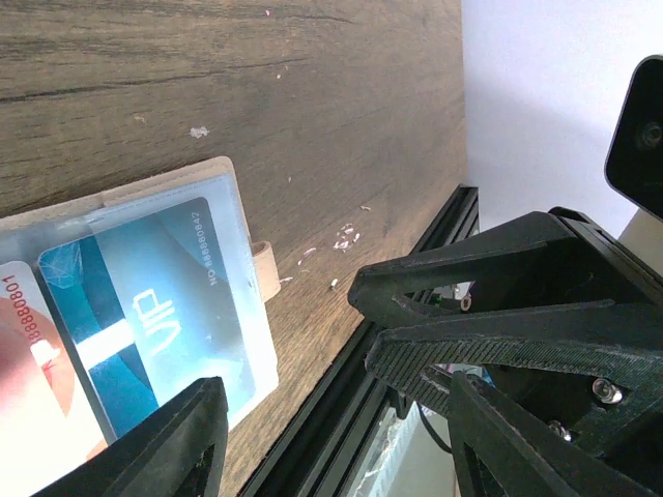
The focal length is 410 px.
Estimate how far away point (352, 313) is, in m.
0.282
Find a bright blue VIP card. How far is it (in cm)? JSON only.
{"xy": [141, 292], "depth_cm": 12.5}
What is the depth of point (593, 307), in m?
0.110
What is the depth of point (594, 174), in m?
0.559
